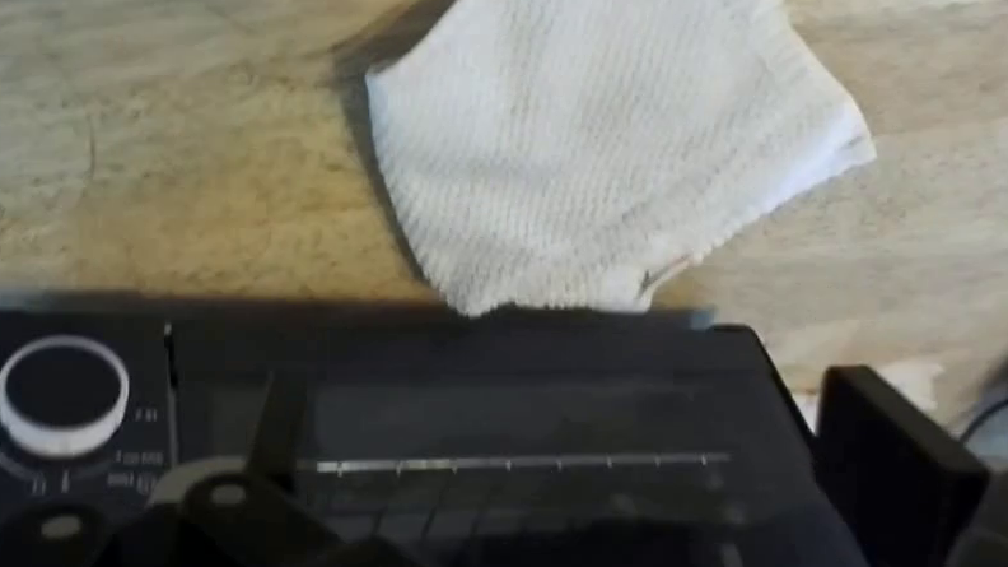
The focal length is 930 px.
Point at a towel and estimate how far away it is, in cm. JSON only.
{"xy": [591, 116], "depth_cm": 37.2}
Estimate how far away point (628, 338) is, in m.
0.458
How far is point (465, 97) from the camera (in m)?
0.353
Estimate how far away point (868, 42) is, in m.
0.387
